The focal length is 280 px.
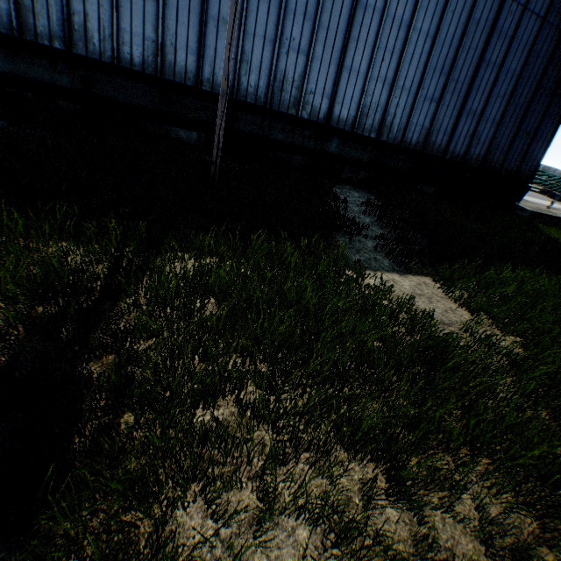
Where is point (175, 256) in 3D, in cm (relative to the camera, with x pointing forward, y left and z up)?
(512, 191, 44)

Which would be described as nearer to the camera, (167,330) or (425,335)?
(167,330)

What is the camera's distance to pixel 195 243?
510cm

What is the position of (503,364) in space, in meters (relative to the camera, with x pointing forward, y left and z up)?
(5.05, -4.02, -1.51)

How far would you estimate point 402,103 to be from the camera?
539 inches

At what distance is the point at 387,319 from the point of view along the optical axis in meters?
5.13

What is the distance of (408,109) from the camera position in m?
13.9

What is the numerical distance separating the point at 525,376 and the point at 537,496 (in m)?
2.18

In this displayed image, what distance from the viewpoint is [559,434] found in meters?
4.12

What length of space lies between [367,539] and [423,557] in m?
0.47

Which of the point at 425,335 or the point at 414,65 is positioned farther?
the point at 414,65

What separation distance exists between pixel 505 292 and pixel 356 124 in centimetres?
1002

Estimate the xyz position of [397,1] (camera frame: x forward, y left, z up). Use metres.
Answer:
(11.87, -4.95, 11.81)

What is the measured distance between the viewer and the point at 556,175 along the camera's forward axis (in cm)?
5391

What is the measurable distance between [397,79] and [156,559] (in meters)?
17.1

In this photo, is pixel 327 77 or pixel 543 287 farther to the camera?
pixel 327 77

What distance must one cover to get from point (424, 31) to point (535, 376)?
15.3m

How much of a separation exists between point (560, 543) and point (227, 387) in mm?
3828

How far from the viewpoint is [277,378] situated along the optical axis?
382 cm

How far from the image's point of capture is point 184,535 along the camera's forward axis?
2342mm

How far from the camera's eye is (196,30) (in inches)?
414

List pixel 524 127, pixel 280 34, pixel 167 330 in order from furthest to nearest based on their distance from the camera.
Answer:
pixel 524 127, pixel 280 34, pixel 167 330

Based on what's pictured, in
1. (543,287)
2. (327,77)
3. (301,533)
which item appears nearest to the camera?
(301,533)
